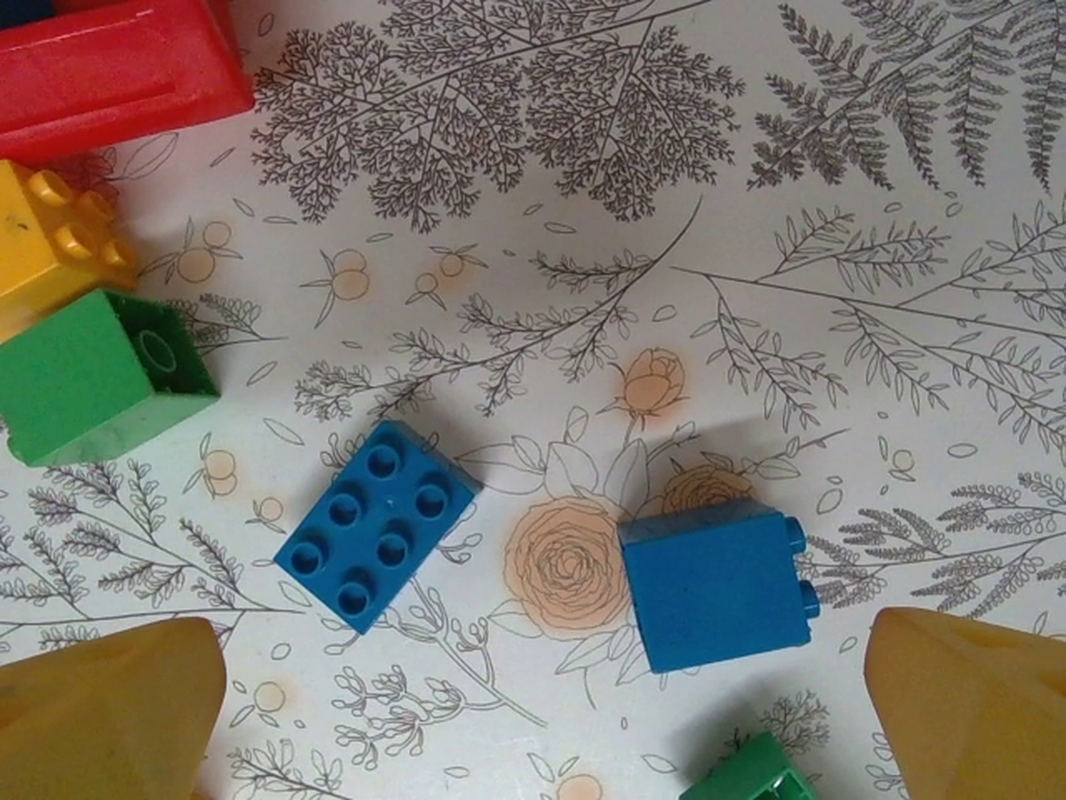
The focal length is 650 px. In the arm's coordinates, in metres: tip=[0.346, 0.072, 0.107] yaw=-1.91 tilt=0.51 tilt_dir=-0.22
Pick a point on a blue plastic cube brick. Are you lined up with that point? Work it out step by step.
Blue plastic cube brick: at (397, 495)
Going straight down, the gripper lands at: (565, 546)
Error right in the image ~ -0.043 m
Error up in the image ~ 0.017 m
Image right, in the arm's axes = (cos(yaw), sin(yaw)) = (cos(-1.91), sin(-1.91)) = (-0.333, -0.943)
Image up, in the arm's axes = (-sin(yaw), cos(yaw)) = (0.943, -0.333)
Move = error right * image right + error up * image up = -0.043 * (-0.333, -0.943) + 0.017 * (0.943, -0.333) = (0.030, 0.035) m
Target = tip + move = (0.346, 0.072) + (0.030, 0.035) = (0.376, 0.107) m
Distance to move = sqrt(0.030**2 + 0.035**2) = 0.046 m
Lined up (within 0.02 m)? 0.046 >= 0.02, so no
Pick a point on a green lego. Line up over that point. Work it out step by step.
Green lego: at (105, 374)
Going straight down, the gripper lands at: (565, 546)
Error right in the image ~ -0.113 m
Error up in the image ~ 0.048 m
Image right, in the arm's axes = (cos(yaw), sin(yaw)) = (cos(-1.91), sin(-1.91)) = (-0.333, -0.943)
Image up, in the arm's axes = (-sin(yaw), cos(yaw)) = (0.943, -0.333)
Move = error right * image right + error up * image up = -0.113 * (-0.333, -0.943) + 0.048 * (0.943, -0.333) = (0.083, 0.091) m
Target = tip + move = (0.346, 0.072) + (0.083, 0.091) = (0.429, 0.163) m
Distance to move = sqrt(0.083**2 + 0.091**2) = 0.123 m
Lined up before moving (within 0.02 m)? 0.123 >= 0.02, so no
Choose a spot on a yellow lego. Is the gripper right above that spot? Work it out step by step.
Yellow lego: at (60, 249)
Going straight down, the gripper lands at: (565, 546)
Error right in the image ~ -0.128 m
Error up in the image ~ 0.081 m
Image right, in the arm's axes = (cos(yaw), sin(yaw)) = (cos(-1.91), sin(-1.91)) = (-0.333, -0.943)
Image up, in the arm's axes = (-sin(yaw), cos(yaw)) = (0.943, -0.333)
Move = error right * image right + error up * image up = -0.128 * (-0.333, -0.943) + 0.081 * (0.943, -0.333) = (0.119, 0.094) m
Target = tip + move = (0.346, 0.072) + (0.119, 0.094) = (0.465, 0.166) m
Distance to move = sqrt(0.119**2 + 0.094**2) = 0.152 m
Lined up (within 0.02 m)? 0.152 >= 0.02, so no
